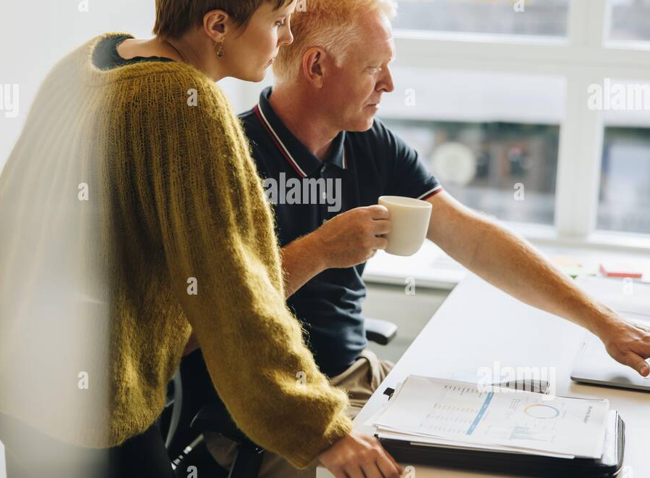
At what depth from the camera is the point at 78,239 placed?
110 cm

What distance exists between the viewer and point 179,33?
1208mm

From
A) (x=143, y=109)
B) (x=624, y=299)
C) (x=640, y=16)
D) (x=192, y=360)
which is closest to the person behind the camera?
(x=143, y=109)

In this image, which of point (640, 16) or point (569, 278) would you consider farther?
point (640, 16)

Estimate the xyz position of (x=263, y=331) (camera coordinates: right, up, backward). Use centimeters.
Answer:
(-7, -11, -107)

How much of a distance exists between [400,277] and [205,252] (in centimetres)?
160

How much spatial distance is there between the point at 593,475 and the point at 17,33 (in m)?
1.31

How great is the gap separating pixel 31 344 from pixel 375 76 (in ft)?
3.00

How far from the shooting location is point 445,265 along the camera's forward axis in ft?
8.78

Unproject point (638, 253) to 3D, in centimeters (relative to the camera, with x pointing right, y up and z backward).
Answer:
(92, -4, -272)

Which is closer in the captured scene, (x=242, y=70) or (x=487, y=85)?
(x=242, y=70)

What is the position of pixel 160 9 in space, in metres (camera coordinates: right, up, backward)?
(-0.22, 0.30, -1.21)

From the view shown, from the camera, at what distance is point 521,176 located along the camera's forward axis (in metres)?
2.92

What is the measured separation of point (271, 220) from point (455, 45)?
180 cm

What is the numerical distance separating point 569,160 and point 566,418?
1624 mm

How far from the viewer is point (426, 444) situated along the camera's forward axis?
119 cm

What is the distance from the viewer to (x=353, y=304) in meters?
1.89

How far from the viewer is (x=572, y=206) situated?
2.81 m

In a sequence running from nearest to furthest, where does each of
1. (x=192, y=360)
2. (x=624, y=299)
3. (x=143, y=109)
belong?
1. (x=143, y=109)
2. (x=192, y=360)
3. (x=624, y=299)

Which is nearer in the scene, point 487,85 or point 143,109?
point 143,109

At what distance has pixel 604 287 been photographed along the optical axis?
2078 mm

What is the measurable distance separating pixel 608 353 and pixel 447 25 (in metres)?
1.53

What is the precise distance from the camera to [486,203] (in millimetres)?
2970
